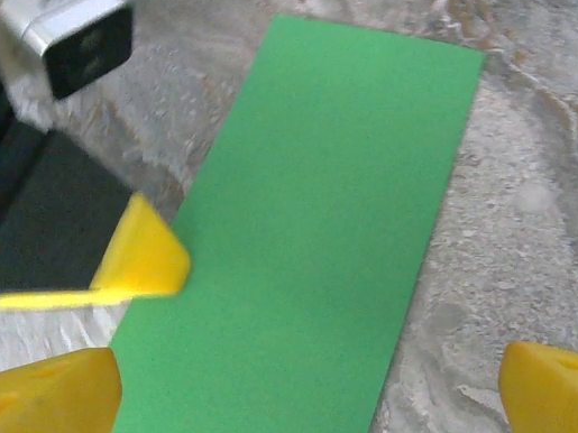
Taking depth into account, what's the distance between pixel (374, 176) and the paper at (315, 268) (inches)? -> 1.8 in
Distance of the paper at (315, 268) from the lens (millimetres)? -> 180 mm
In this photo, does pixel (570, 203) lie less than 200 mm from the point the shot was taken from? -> yes
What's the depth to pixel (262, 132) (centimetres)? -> 20.7 cm
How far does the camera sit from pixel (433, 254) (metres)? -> 0.168 m
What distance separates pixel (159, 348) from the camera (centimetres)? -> 18.2 cm
